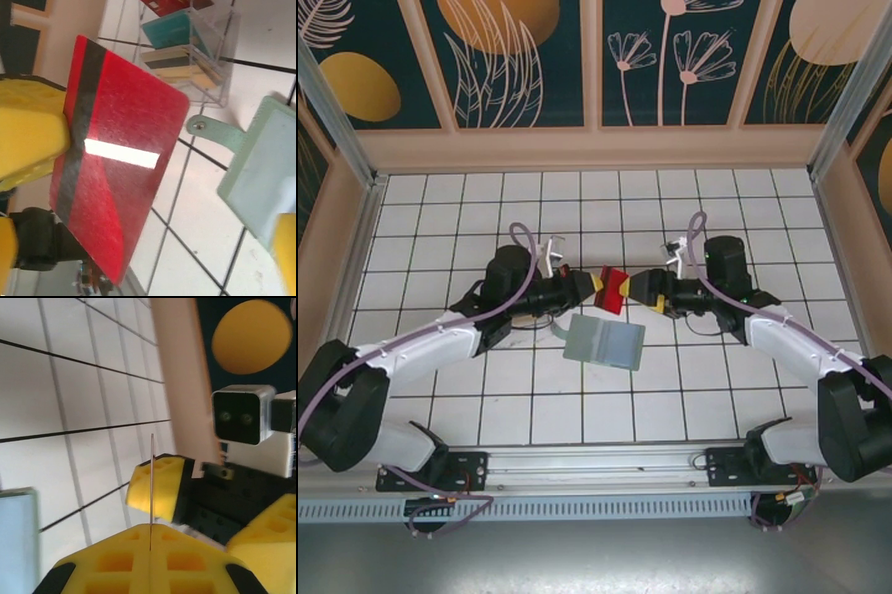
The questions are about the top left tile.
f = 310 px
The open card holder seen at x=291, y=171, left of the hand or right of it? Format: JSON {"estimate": "right"}
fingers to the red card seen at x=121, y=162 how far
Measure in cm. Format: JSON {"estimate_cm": 2.5}
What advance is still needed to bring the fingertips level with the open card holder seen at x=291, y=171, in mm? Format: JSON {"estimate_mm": 119}
